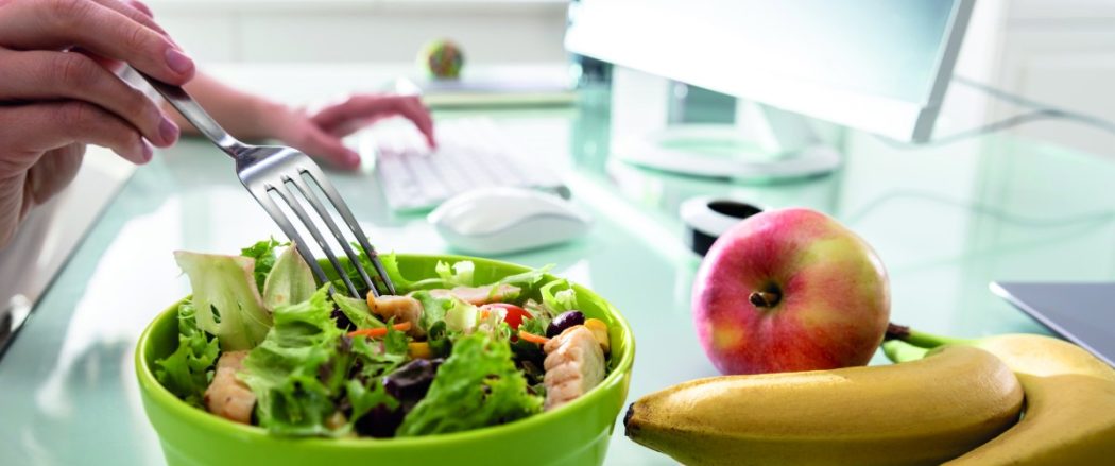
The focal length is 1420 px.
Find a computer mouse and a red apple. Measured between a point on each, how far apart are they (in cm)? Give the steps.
Computer mouse: at (508, 220), depth ≈ 77.2 cm
Red apple: at (790, 295), depth ≈ 60.1 cm
Difference in the image plane ≈ 13.0 cm
Depth difference = 77.2 - 60.1 = 17.1 cm
Straight-line distance = √(difference in the image plane² + depth difference²) = √(13.0² + 17.1²) = 21.5 cm
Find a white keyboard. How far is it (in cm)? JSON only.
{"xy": [449, 162], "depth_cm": 97.2}
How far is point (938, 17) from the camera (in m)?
0.710
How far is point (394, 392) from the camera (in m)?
0.485
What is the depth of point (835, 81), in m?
0.774
